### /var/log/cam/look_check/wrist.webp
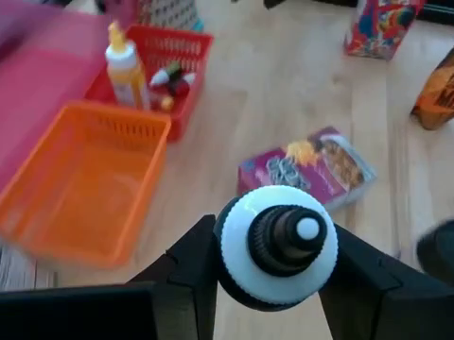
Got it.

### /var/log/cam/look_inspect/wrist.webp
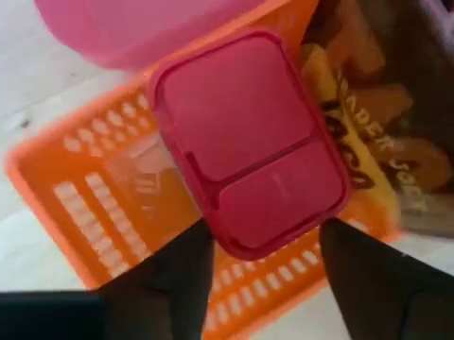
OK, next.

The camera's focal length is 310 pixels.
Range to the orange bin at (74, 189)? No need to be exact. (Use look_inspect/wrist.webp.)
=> Looks like 14 centimeters.
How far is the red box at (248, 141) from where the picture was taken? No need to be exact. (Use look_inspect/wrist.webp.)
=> The camera is 9 centimeters from the red box at (248, 141).
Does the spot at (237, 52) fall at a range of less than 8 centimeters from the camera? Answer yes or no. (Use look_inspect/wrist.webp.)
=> no
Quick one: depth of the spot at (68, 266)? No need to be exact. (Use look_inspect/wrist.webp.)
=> About 17 centimeters from the camera.
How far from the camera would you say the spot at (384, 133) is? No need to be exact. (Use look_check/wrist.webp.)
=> 38 centimeters, roughly.
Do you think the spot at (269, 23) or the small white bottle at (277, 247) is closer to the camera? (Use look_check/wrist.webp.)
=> The small white bottle at (277, 247) is nearer.
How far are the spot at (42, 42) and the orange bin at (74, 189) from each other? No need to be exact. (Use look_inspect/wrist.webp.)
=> It's about 9 centimeters.
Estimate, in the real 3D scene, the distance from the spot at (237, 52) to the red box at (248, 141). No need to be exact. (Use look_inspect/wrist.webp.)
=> Roughly 3 centimeters.
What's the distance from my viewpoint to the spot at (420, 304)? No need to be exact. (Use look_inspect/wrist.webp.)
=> Roughly 5 centimeters.
